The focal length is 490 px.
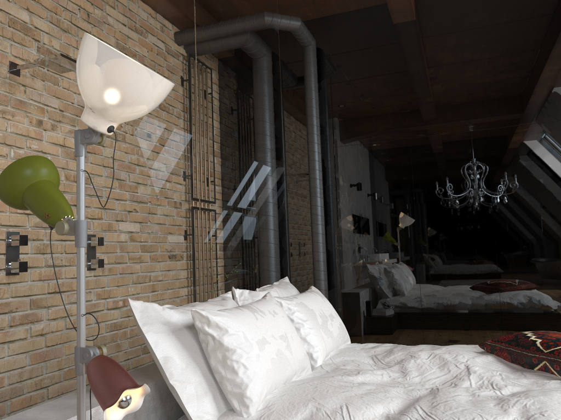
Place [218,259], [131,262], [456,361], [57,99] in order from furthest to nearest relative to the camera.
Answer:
[218,259] > [456,361] > [131,262] > [57,99]

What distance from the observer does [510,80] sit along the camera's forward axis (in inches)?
169

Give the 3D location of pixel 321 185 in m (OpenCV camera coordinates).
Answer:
(0.39, -0.24, 4.63)

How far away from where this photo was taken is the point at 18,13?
5.36 ft

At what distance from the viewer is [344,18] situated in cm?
489

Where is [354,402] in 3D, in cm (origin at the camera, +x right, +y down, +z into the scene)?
(26, 69, 174)

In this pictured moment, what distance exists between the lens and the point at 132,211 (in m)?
2.12

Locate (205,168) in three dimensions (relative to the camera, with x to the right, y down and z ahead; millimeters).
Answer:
(-427, -239, 2773)

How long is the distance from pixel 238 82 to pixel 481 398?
2393 millimetres

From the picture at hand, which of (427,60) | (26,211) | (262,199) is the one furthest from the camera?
(427,60)

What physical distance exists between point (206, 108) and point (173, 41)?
431mm

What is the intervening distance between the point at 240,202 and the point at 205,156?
499 mm

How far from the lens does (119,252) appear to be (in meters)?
2.03

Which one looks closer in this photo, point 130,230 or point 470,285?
point 130,230

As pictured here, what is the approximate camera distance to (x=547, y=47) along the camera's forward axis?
422 centimetres

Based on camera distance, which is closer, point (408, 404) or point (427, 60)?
point (408, 404)

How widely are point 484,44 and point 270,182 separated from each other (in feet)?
7.93

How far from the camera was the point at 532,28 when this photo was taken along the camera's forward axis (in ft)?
14.0

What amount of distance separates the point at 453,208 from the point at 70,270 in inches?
138

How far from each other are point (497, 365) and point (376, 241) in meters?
2.34

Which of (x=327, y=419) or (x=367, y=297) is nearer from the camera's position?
(x=327, y=419)

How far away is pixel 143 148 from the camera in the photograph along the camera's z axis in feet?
7.34

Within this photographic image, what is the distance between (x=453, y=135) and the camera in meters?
4.44
